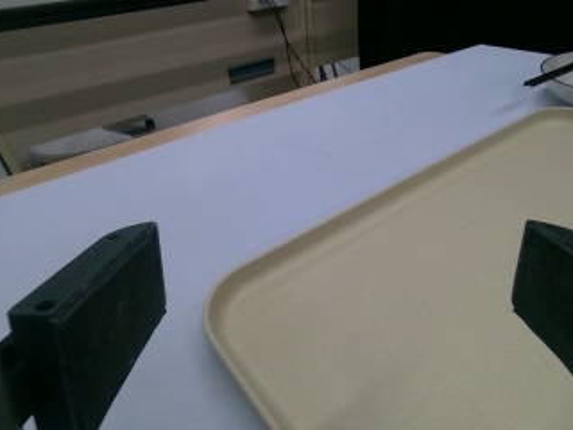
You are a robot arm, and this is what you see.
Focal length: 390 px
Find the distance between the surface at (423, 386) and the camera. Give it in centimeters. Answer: The depth is 15.8cm.
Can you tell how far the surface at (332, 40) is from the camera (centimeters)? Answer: 158.7cm.
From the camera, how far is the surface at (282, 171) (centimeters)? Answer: I'd say 32.5cm.
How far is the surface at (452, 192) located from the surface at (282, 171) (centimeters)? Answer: 13.4cm
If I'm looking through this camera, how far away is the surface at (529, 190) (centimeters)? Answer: It's roughly 26.4cm from the lens.
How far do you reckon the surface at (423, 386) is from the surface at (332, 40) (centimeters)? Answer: They're about 163.6cm apart.
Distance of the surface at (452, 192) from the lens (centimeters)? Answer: Its depth is about 27.1cm.
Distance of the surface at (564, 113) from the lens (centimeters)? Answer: Its depth is about 34.6cm.
